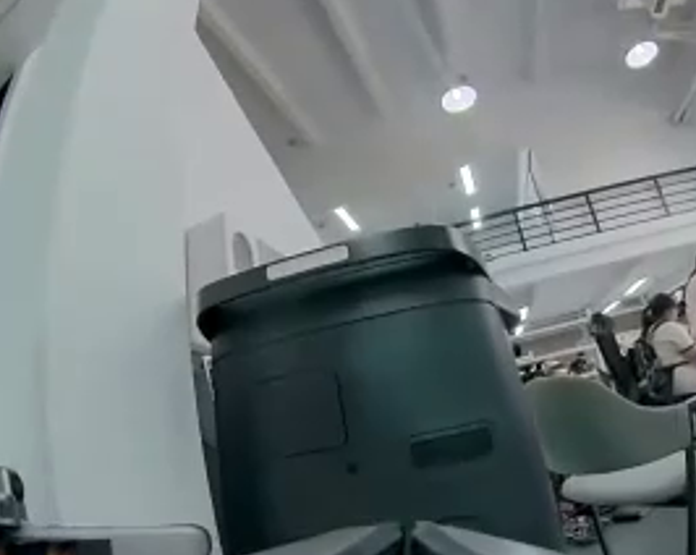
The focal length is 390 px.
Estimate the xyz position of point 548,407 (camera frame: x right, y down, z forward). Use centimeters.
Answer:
(47.3, 30.2, 82.8)

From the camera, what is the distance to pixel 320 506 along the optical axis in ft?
1.679

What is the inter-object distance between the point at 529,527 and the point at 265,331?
0.497 m

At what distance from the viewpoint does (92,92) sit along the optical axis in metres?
0.539

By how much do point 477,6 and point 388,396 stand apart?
6057 mm

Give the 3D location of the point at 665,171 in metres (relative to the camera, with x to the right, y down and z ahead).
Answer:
(4.947, -1.883, 5.113)

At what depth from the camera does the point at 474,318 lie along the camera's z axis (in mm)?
570

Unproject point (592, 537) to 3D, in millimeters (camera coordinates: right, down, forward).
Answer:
(988, 1057, 1211)

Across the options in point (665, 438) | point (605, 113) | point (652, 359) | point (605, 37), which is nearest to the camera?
point (665, 438)

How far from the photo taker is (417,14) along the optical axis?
5.117 metres

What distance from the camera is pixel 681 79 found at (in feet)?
15.513

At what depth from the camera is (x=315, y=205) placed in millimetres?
7290

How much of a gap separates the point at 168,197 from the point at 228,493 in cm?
49.4

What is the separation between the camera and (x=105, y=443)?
16.12 inches

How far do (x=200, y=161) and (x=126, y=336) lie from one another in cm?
219.3

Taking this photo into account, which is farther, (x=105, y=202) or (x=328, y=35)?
(x=328, y=35)

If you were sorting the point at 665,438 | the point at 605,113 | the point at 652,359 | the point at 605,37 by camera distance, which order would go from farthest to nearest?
the point at 605,113 → the point at 605,37 → the point at 652,359 → the point at 665,438

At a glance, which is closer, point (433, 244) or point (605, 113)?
point (433, 244)

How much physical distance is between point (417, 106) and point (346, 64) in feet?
4.116

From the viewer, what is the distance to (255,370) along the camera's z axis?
0.613 meters

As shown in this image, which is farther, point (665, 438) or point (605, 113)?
point (605, 113)

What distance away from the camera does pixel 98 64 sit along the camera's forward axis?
55.7cm

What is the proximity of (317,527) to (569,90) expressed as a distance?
690.1cm
